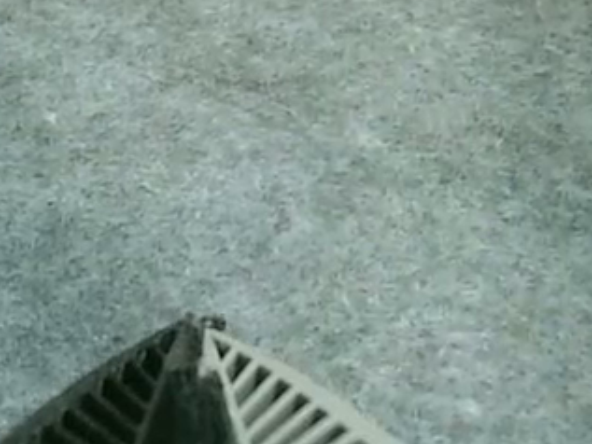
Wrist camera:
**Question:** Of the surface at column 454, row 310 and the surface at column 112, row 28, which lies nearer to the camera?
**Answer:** surface at column 454, row 310

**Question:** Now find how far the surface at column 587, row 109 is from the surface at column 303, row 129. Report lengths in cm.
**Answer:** 7.8

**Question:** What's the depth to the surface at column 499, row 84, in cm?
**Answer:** 24.4

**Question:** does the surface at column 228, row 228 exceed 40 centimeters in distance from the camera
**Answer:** No.

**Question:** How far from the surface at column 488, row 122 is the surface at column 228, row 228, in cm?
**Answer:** 7.8

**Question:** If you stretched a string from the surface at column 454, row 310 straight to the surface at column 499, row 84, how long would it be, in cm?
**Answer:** 7.2

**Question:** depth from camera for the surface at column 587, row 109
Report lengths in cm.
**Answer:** 23.9

